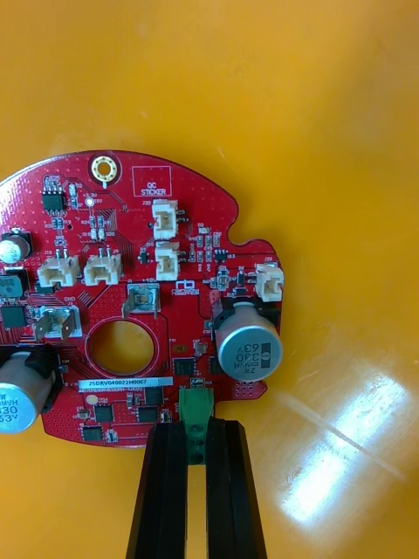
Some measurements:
what depth is the green connector at
Roughly is fine. Write numbers in words.
Ten centimetres
How far is point (66, 172) from where the picture was taken? Roughly is fine. Write numbers in words.
Eight centimetres
What's the distance from my viewpoint to point (168, 230)? Roughly is fine. Write numbers in words.
Nine centimetres
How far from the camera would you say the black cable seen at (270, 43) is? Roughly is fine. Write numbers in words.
No black cable in view
Point to the circuit board.
(131, 289)
